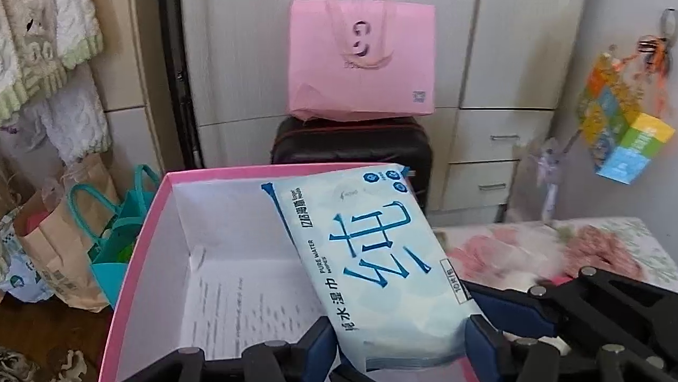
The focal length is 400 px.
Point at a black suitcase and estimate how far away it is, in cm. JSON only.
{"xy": [398, 140], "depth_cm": 85.6}
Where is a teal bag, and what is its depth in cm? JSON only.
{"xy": [112, 248], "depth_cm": 76.2}
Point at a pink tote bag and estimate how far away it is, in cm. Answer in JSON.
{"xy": [360, 58], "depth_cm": 77.7}
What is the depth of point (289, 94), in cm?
76.1
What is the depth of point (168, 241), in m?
0.289
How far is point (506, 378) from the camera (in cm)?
9.9
